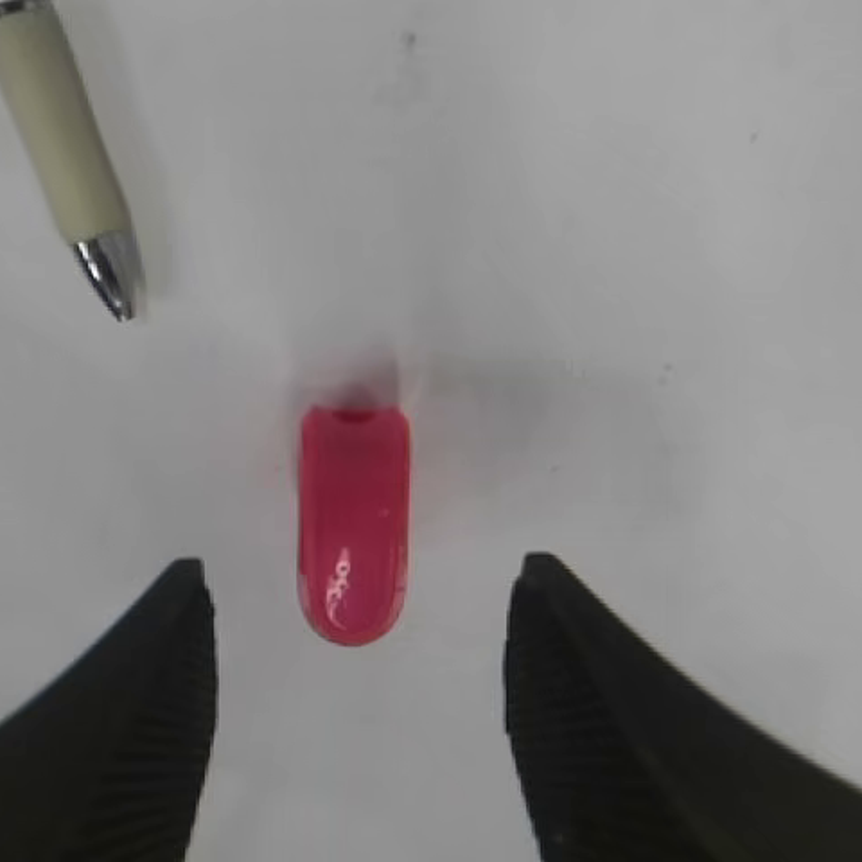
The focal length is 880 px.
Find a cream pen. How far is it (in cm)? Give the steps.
Pixel: (60, 144)
Edges: (36, 171), (104, 143)
Span in the image = sqrt((104 - 36)^2 + (171 - 143)^2) = 74 px
Physical span ≈ 1.3 cm
Depth = focal length * physical span / span in the image = 880 * 1.3 / 74 = 15.5 cm
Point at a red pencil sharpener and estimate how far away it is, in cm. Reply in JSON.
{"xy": [356, 519], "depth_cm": 14.9}
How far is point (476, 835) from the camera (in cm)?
21.3
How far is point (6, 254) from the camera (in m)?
0.167
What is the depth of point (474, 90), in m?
0.159
